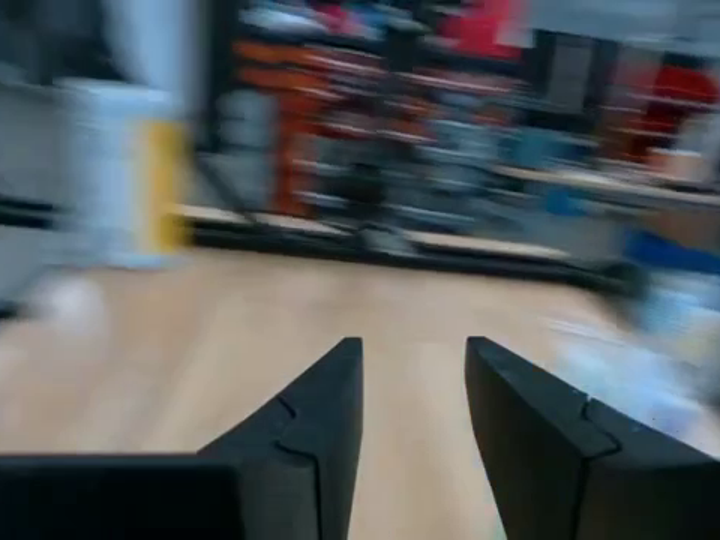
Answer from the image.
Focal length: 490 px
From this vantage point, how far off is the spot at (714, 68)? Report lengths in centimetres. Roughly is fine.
395 cm
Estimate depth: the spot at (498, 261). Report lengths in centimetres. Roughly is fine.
77 cm
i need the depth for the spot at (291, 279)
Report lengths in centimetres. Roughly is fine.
64 cm
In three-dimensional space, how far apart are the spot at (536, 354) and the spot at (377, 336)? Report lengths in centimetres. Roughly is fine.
18 cm
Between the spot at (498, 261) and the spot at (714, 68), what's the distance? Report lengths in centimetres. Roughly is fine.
451 cm
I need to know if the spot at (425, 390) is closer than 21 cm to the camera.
nope
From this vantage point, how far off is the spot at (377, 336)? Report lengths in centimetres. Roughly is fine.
54 cm
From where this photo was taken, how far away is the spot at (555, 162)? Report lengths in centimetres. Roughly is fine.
238 cm
